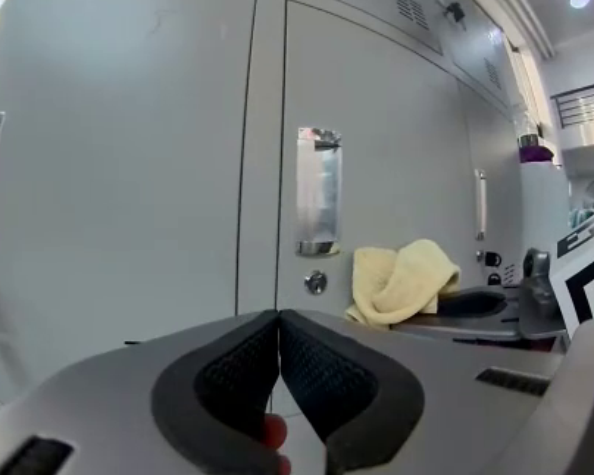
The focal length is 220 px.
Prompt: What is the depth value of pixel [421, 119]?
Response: 0.22 meters

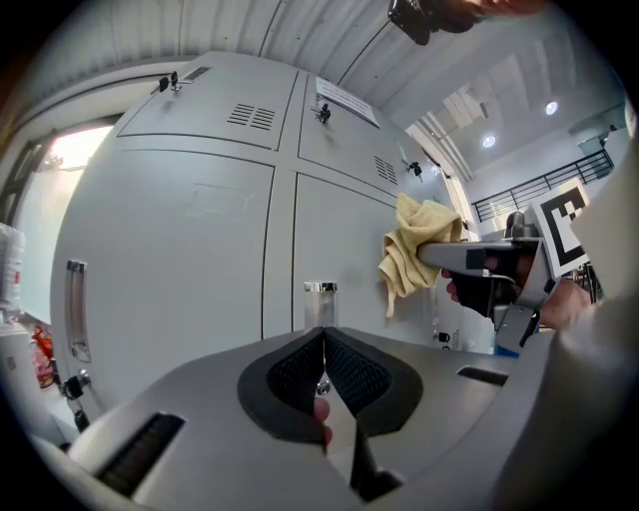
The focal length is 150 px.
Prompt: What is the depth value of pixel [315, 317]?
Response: 0.16 meters

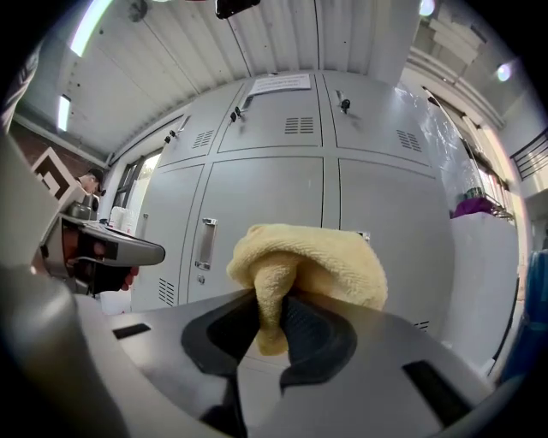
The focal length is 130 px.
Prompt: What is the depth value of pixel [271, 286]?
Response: 0.09 meters

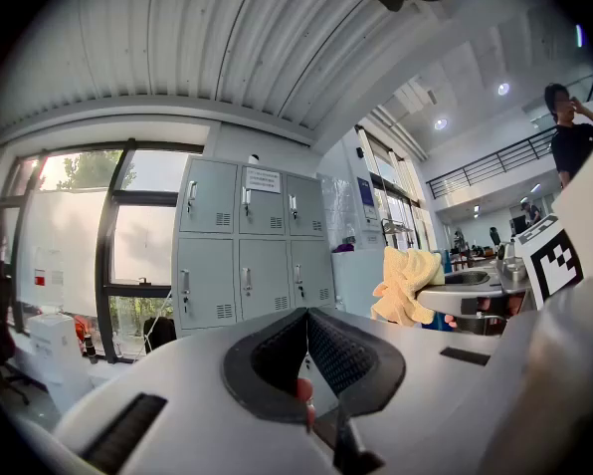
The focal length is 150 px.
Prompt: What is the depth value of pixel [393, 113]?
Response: 3.46 meters

